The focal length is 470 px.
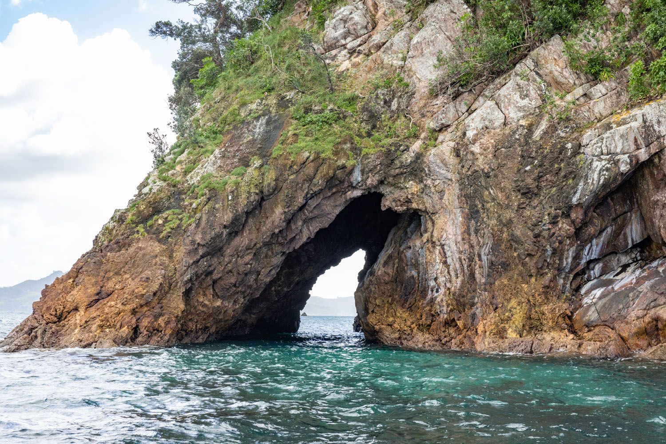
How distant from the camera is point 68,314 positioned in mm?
20406

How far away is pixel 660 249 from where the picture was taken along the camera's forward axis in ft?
50.8

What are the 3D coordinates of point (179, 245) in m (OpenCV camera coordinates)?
(-7.21, 1.12, 21.92)

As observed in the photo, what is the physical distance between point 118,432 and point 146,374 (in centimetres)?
571

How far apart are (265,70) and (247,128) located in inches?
187

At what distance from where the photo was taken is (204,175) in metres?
23.5

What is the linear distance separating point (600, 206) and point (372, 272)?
10287mm

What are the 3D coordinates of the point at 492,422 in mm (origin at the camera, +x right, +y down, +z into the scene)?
(2785, 3499, 8164)

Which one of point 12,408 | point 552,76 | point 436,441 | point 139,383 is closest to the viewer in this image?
point 436,441

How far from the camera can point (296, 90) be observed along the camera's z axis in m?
25.1

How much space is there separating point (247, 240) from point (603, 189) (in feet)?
48.5

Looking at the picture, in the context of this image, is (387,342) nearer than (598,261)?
No

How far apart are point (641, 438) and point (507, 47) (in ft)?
54.4

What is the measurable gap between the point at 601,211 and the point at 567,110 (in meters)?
3.92

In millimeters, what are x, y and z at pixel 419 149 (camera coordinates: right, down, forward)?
(3747, -3131, 20250)

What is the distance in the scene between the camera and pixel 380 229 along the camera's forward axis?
28.8 m

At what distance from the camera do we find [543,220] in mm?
17188

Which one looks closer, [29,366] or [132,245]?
[29,366]

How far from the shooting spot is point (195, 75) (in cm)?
3609

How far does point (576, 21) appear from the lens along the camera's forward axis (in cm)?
1911

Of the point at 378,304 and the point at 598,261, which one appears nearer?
the point at 598,261

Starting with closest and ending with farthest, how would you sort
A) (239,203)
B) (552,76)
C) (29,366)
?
1. (29,366)
2. (552,76)
3. (239,203)

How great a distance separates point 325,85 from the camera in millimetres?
24656
